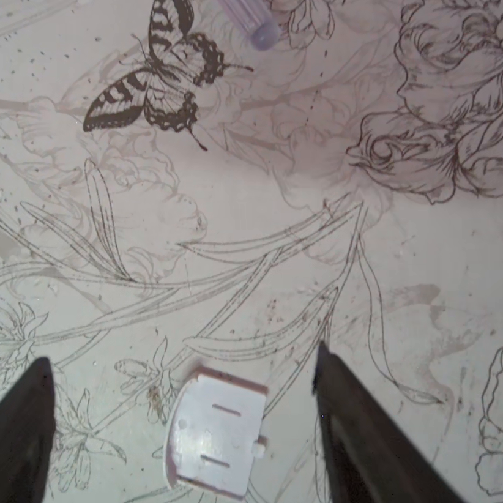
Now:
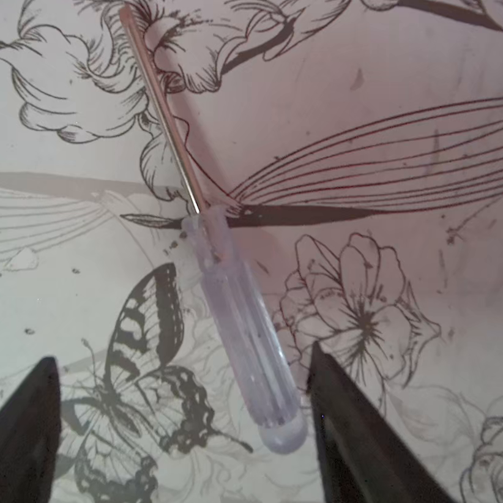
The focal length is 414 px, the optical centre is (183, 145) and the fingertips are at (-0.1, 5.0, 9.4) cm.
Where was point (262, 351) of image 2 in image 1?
out of view
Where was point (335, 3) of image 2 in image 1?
out of view
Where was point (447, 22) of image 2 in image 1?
out of view
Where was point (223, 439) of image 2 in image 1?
[232, 68]
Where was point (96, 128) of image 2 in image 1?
out of view
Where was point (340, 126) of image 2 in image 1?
out of view
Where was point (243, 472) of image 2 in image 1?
[250, 84]
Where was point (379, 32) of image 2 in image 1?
out of view
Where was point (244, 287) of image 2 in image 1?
out of view
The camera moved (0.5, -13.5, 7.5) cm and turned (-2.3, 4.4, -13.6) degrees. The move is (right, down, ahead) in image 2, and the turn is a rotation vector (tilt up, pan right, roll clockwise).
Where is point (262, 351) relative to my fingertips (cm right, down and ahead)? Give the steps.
In image 1: out of view, so can't triangulate
Depth ~ 13.4 cm
Right of the camera ~ 2.6 cm
Down from the camera ~ 6.2 cm
From the fingertips = (right, down, depth) - fingertips = (2.6, 6.2, 13.4) - (-0.1, 5.0, 9.4) = (2.7, 1.2, 4.0) cm
Between the fingers? no
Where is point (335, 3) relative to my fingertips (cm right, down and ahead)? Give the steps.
In image 1: out of view, so can't triangulate
Depth ~ 14.9 cm
Right of the camera ~ 5.5 cm
Down from the camera ~ -4.8 cm
From the fingertips = (right, down, depth) - fingertips = (5.5, -4.8, 14.9) - (-0.1, 5.0, 9.4) = (5.6, -9.8, 5.5) cm
Between the fingers? no
